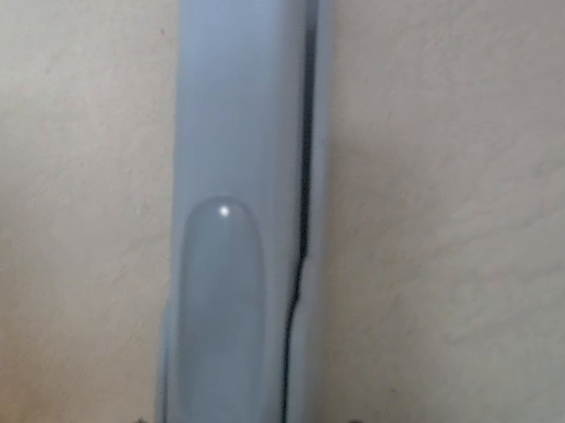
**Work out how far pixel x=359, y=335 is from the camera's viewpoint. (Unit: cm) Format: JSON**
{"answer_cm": 11.2}

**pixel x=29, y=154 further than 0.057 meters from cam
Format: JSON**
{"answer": true}

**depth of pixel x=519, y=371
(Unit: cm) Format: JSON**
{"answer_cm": 10.6}

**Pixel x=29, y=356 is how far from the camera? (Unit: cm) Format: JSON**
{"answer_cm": 12.7}

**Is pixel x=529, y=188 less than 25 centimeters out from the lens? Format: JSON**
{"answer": true}

